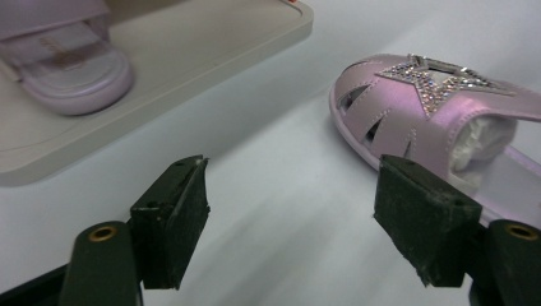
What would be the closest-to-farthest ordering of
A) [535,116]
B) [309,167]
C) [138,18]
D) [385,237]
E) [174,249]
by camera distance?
[174,249]
[535,116]
[385,237]
[309,167]
[138,18]

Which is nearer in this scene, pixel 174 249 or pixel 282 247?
pixel 174 249

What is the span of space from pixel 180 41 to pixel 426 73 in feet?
0.529

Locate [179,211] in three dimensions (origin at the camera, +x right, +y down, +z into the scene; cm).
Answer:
(-2.3, 1.5, 7.0)

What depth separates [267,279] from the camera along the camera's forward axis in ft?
0.377

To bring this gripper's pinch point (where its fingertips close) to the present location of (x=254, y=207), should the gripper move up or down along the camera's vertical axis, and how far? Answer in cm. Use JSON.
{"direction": "down", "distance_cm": 2.0}

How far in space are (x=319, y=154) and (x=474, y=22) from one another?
223 millimetres

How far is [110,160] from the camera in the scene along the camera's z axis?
0.481ft

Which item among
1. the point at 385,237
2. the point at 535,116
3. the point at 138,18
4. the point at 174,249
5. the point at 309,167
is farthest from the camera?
the point at 138,18

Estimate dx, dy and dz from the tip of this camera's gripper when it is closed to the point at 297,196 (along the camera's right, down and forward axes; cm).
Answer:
(0.4, 1.6, 2.6)

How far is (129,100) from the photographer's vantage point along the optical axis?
0.161 m

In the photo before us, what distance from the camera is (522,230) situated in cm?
6.1

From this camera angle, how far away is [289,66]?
0.199 m

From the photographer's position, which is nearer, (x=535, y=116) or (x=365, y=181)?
(x=535, y=116)

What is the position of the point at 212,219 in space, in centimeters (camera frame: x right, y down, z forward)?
(-2.7, 3.2, 12.9)

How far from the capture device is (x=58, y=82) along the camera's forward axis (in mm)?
144

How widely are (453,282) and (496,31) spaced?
274 millimetres

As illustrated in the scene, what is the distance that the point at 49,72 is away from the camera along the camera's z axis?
148 mm

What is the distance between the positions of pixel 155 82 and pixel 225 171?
3.01 inches

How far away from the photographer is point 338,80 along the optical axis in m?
0.148

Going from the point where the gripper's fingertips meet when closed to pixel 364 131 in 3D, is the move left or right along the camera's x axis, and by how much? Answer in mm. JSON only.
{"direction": "right", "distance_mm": 36}

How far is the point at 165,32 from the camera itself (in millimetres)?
205

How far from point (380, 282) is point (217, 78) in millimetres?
148

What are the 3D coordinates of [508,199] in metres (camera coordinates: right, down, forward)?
(0.110, 0.022, 0.126)

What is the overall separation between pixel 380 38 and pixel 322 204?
165 mm

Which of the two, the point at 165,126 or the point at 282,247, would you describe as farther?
the point at 165,126

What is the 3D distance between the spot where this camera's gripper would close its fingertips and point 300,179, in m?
0.034
